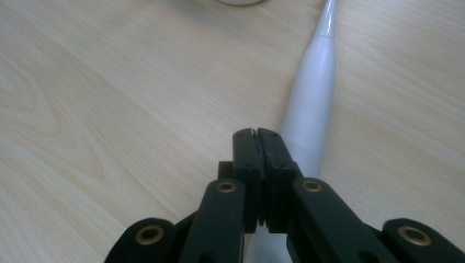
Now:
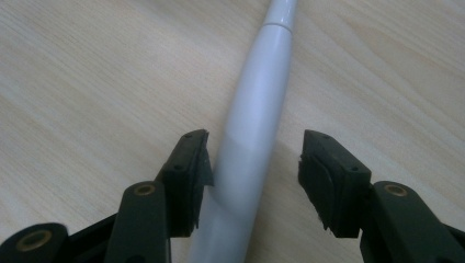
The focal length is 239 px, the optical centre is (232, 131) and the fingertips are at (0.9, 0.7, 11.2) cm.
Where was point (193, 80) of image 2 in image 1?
[259, 78]
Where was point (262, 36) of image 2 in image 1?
[312, 48]
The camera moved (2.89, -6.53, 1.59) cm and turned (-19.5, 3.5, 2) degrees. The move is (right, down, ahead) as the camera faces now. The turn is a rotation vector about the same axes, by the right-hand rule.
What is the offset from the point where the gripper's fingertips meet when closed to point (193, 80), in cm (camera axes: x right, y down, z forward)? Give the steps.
In image 1: (259, 78)
Lens distortion: small
Without the rotation = (259, 78) rotated by (19.5, -3.5, -2) degrees = (243, -19)
Shift in y = -19 - 80 = -99 px
Pixels from centre = -19 - 131 = -150 px
Depth = (focal length * move down - pixels from centre * move ahead) / shift = (239 * (-6.53) - (-150) * 1.59) / (-99) = (-1560.67 - (-238.5)) / (-99) = -1322.17 / (-99) = 13.4 cm
Right of the camera = (x - centre x) * depth / focal length = (193 - 232) * 13.4 / 239 = -2.2 cm
Down from the camera = (y - centre y) * depth / focal length = (80 - 131) * 13.4 / 239 = -2.9 cm
Offset = (right, down, depth) - fingertips = (-2.2, -2.9, 13.4) - (0.9, 0.7, 11.2) = (-3.1, -3.6, 2.2) cm
Between the fingers? no
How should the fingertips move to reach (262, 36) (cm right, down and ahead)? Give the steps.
In image 1: (312, 48)
Lens distortion: small
Without the rotation = (312, 48) rotated by (19.5, -3.5, -2) degrees = (306, -60)
Shift in y = -60 - 36 = -96 px
Pixels from centre = -60 - 131 = -191 px
Depth = (focal length * move down - pixels from centre * move ahead) / shift = (239 * (-6.53) - (-191) * 1.59) / (-96) = (-1560.67 - (-303.69)) / (-96) = -1256.98 / (-96) = 13.1 cm
Right of the camera = (x - centre x) * depth / focal length = (262 - 232) * 13.1 / 239 = 1.6 cm
Down from the camera = (y - centre y) * depth / focal length = (36 - 131) * 13.1 / 239 = -5.2 cm
Offset = (right, down, depth) - fingertips = (1.6, -5.2, 13.1) - (0.9, 0.7, 11.2) = (0.7, -5.9, 1.9) cm
Between the fingers? no
